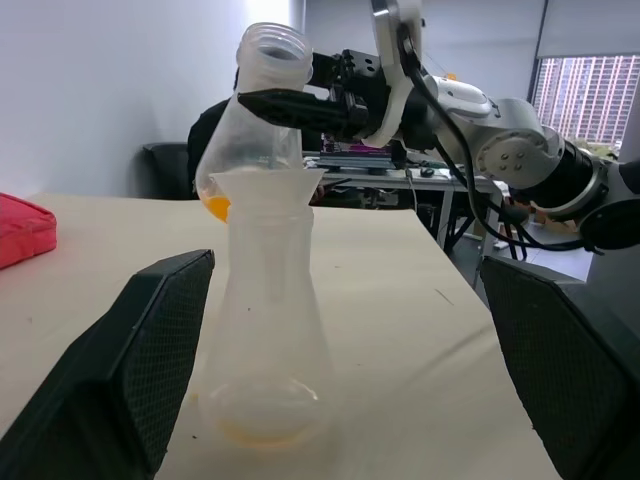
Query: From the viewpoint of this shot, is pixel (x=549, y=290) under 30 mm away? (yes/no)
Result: no
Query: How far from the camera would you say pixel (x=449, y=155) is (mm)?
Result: ~306 mm
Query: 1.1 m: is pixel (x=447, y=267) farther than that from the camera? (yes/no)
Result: no
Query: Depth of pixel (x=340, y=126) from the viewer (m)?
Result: ~0.27 m
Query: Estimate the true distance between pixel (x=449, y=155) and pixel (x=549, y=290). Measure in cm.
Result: ~25 cm
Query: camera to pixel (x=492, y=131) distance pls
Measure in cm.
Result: ~29 cm
